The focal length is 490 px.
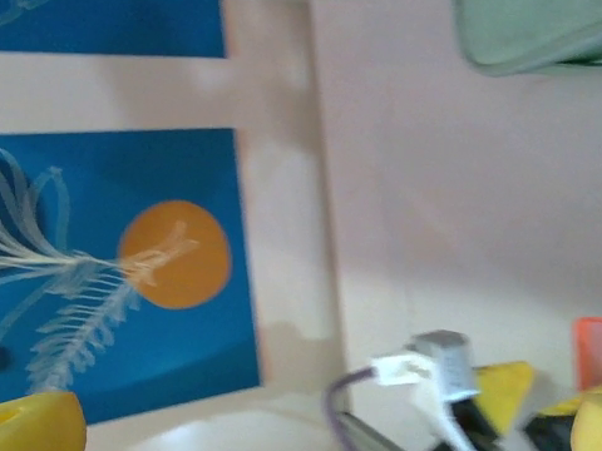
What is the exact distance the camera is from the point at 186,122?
757mm

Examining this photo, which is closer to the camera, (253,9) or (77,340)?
(77,340)

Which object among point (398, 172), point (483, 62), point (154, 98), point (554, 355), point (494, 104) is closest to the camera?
point (483, 62)

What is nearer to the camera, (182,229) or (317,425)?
(182,229)

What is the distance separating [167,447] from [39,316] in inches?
10.42

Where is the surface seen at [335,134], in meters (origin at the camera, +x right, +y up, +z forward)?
(0.053, 0.137, 0.751)

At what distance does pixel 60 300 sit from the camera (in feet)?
2.241

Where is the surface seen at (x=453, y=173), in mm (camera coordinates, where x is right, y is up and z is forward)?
(157, 53, 503)

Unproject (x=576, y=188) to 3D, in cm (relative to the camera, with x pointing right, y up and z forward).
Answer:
(21.1, 2.8, 36.8)

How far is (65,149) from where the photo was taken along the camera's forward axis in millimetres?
694

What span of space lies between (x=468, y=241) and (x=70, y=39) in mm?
597

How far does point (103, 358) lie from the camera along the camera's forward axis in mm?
700

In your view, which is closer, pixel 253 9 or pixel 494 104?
pixel 494 104

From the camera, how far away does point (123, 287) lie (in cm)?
71.4

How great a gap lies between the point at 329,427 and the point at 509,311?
0.495 metres

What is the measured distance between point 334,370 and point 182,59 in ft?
1.833

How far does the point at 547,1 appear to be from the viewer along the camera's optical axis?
28.1 centimetres

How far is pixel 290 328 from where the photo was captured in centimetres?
80.9

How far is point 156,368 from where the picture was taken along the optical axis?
0.726 meters

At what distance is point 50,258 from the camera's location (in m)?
0.681

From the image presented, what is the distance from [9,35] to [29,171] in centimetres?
18.0

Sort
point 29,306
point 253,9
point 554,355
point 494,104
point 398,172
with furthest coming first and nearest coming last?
point 253,9
point 29,306
point 398,172
point 494,104
point 554,355

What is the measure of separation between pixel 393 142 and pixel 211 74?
331 mm
